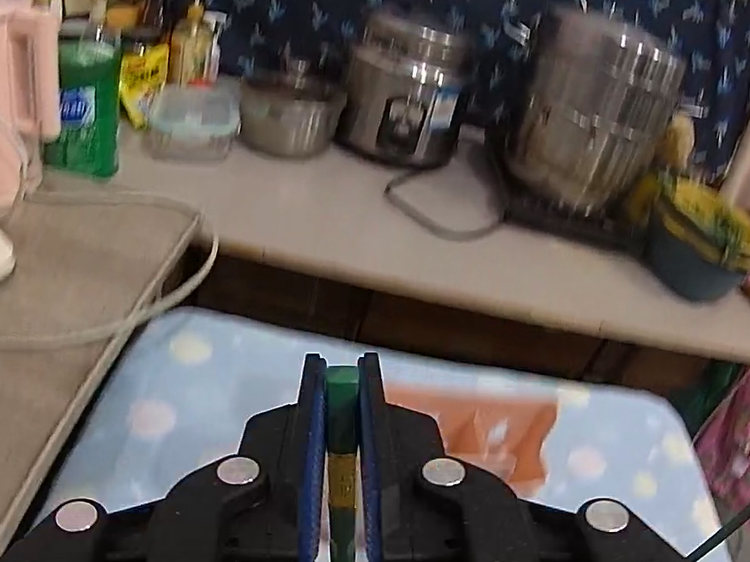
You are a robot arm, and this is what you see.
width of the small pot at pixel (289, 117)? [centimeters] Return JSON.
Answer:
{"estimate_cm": 16.6}
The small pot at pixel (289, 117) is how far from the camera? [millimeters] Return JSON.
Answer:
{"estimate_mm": 856}
